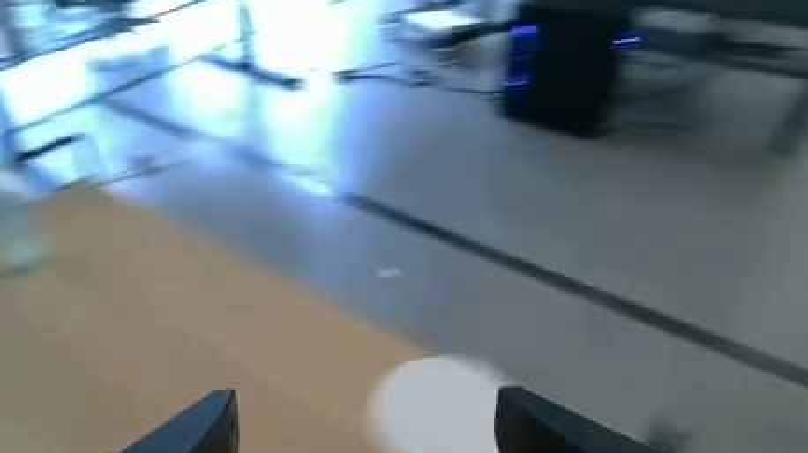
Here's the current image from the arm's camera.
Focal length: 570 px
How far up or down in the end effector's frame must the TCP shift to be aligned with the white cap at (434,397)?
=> down: 4.0 cm
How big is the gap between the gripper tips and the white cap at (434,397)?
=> 9.2 cm
